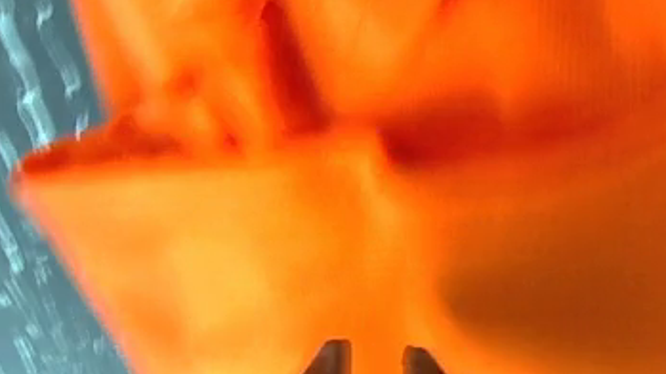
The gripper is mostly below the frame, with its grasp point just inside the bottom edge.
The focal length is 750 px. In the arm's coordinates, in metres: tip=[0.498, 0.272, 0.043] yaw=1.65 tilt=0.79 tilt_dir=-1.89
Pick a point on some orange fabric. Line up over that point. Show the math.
Orange fabric: pixel (577, 98)
Where the gripper would land: (395, 346)
Error right in the image ~ 0.028 m
Error up in the image ~ 0.057 m
Image right, in the arm's axes = (cos(yaw), sin(yaw)) = (cos(1.65), sin(1.65)) = (-0.079, 0.997)
Image up, in the arm's axes = (-sin(yaw), cos(yaw)) = (-0.997, -0.079)
Move = error right * image right + error up * image up = 0.028 * (-0.079, 0.997) + 0.057 * (-0.997, -0.079) = (-0.059, 0.023) m
Goal = tip + move = (0.498, 0.272) + (-0.059, 0.023) = (0.439, 0.295) m
Distance to move = sqrt((-0.059)**2 + 0.023**2) = 0.063 m
Lined up before the move (within 0.02 m)? 0.063 >= 0.02, so no
